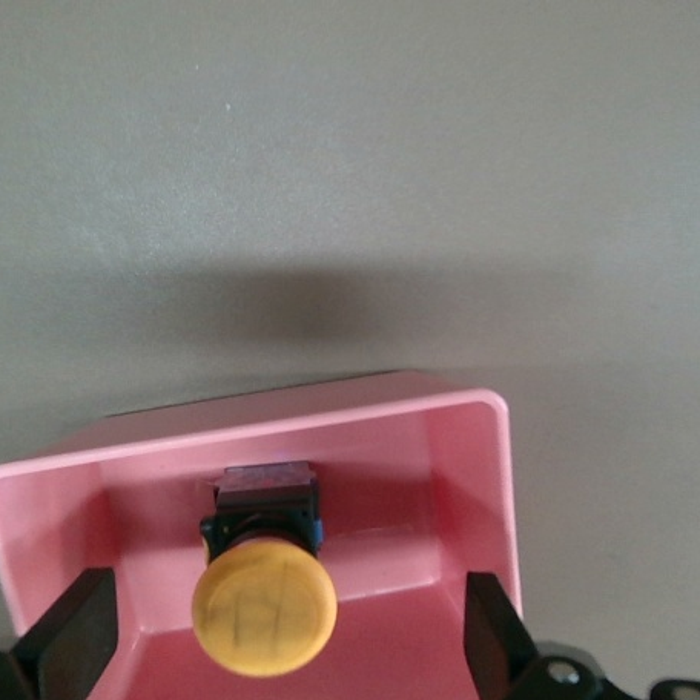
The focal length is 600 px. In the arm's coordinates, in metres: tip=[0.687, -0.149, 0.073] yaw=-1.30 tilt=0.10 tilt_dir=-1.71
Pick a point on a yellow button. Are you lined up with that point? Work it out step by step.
Yellow button: at (264, 607)
Spot straight below the gripper: (296, 587)
Offset right in the image ≈ -0.009 m
Offset up in the image ≈ 0.002 m
Image right, in the arm's axes = (cos(yaw), sin(yaw)) = (cos(-1.30), sin(-1.30)) = (0.267, -0.964)
Image up, in the arm's axes = (-sin(yaw), cos(yaw)) = (0.964, 0.267)
Move = offset right × image right + offset up × image up = -0.009 × (0.267, -0.964) + 0.002 × (0.964, 0.267) = (0.000, 0.009) m
Goal = tip + move = (0.687, -0.149) + (0.000, 0.009) = (0.687, -0.140) m
Distance to move = √(0.000² + 0.009²) = 0.009 m
Lined up (within 0.02 m)? 0.009 < 0.02, so yes
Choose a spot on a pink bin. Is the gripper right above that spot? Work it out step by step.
Pink bin: at (409, 449)
Spot straight below the gripper: (296, 587)
Offset right in the image ≈ 0.047 m
Offset up in the image ≈ 0.018 m
Image right, in the arm's axes = (cos(yaw), sin(yaw)) = (cos(-1.30), sin(-1.30)) = (0.267, -0.964)
Image up, in the arm's axes = (-sin(yaw), cos(yaw)) = (0.964, 0.267)
Move = offset right × image right + offset up × image up = 0.047 × (0.267, -0.964) + 0.018 × (0.964, 0.267) = (0.030, -0.041) m
Goal = tip + move = (0.687, -0.149) + (0.030, -0.041) = (0.717, -0.190) m
Distance to move = √(0.030² + (-0.041)²) = 0.051 m
Lined up (within 0.02 m)? 0.051 ≥ 0.02, so no
